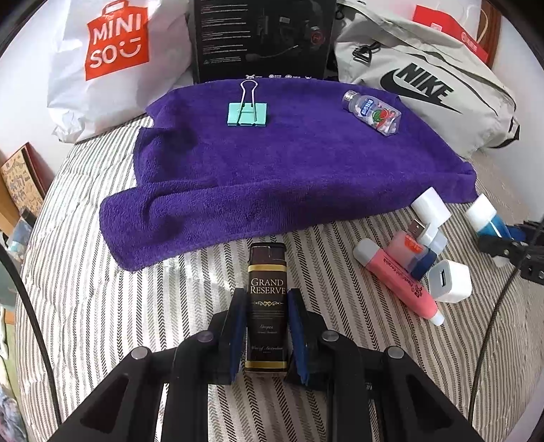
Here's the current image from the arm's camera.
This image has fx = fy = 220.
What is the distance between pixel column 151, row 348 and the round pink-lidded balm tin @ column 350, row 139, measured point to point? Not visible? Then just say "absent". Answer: absent
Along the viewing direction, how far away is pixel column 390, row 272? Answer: 12.6 cm
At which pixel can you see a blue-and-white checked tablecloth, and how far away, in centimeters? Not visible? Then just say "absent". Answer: absent
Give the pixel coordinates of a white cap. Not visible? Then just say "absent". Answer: column 430, row 205
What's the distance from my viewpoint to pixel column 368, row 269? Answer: 13.7 cm
